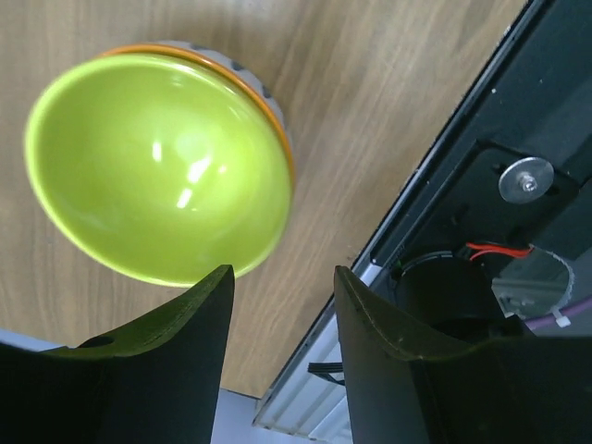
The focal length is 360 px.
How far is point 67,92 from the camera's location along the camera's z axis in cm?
13.3

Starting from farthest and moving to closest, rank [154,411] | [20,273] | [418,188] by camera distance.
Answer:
[20,273]
[418,188]
[154,411]

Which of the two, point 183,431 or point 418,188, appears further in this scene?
point 418,188

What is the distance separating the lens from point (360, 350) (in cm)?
8.8

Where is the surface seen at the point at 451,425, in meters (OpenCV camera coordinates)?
(0.019, 0.025, 0.044)

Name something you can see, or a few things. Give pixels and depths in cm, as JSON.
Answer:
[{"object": "orange-rimmed bowl", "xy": [273, 106], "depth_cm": 15.5}, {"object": "black base rail", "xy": [499, 139], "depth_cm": 20.3}]

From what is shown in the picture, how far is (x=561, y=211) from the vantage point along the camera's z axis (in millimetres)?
225

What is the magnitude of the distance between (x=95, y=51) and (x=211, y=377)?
0.586 feet

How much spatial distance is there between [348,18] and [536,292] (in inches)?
9.29

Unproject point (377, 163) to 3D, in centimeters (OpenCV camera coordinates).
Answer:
(4.7, -3.8, 21.6)

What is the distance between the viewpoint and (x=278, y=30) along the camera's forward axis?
0.177 metres

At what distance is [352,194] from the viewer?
231 mm

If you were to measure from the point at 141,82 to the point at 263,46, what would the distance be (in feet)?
0.212

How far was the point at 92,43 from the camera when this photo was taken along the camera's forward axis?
0.187 meters

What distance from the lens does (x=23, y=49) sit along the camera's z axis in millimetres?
191

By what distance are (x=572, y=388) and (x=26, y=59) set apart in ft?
0.848

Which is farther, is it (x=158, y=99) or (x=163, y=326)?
(x=158, y=99)

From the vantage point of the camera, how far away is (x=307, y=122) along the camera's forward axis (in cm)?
20.4
